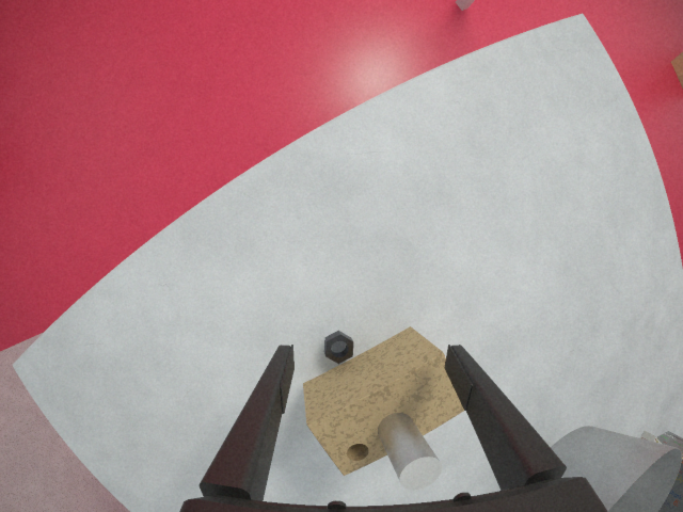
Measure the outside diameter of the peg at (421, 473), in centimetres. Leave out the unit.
2.2
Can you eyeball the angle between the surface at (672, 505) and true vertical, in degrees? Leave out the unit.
0
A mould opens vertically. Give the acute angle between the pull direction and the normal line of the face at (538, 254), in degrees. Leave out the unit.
0
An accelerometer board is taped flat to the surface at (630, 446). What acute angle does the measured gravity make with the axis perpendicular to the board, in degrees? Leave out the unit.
78
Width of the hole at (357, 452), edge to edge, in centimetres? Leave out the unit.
1.4
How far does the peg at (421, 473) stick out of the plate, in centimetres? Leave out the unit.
4.6
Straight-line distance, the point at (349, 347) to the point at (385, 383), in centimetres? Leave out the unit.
4.9
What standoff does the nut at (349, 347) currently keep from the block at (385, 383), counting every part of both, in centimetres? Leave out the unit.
0.5
